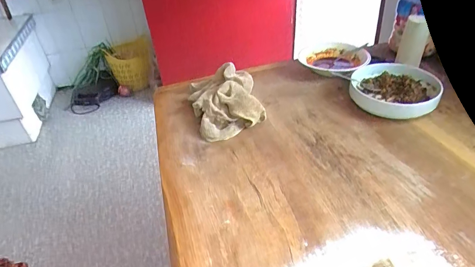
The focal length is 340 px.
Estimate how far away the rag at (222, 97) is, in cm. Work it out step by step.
Edge pixels: (223, 63), (249, 127)
True size ≈ 17.5 cm
Size in pixels = √((249 - 223)² + (127 - 63)²) = 69 px
Distance = focal length · true size / size in pixels = 340 · 17.5 / 69 = 86.2 cm
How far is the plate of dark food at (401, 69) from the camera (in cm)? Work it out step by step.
Edge pixels: (349, 84), (441, 97)
True size ≈ 22.7 cm
Size in pixels = √((441 - 349)² + (97 - 84)²) = 93 px
Distance = focal length · true size / size in pixels = 340 · 22.7 / 93 = 83.0 cm
